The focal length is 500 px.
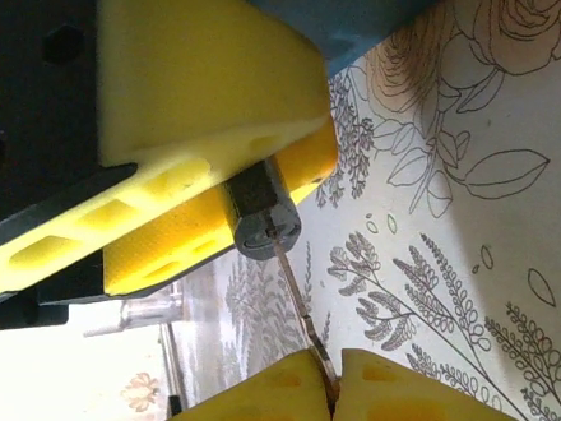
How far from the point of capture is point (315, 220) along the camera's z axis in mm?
171

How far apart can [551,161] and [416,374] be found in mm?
40

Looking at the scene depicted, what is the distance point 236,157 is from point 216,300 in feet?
0.880

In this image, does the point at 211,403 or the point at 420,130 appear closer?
the point at 211,403

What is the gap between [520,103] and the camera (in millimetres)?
81

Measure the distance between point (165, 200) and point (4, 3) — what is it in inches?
1.41

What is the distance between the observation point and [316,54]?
0.285 ft

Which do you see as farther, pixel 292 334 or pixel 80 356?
pixel 80 356

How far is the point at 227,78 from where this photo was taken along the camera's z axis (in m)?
0.075

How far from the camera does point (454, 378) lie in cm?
9.9

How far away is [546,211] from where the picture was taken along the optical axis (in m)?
0.076

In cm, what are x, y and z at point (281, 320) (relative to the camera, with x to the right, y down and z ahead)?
(0.1, 4.5, 20.6)

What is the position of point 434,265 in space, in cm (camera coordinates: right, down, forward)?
(3.3, 1.2, 10.5)

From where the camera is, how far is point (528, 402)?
8.0 cm

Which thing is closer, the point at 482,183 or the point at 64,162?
the point at 64,162

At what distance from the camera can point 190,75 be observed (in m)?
0.072

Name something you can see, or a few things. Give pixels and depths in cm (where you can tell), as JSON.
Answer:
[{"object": "thin metal key", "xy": [296, 295]}, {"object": "padlock", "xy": [259, 217], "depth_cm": 9.1}]

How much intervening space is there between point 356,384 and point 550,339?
0.103 feet
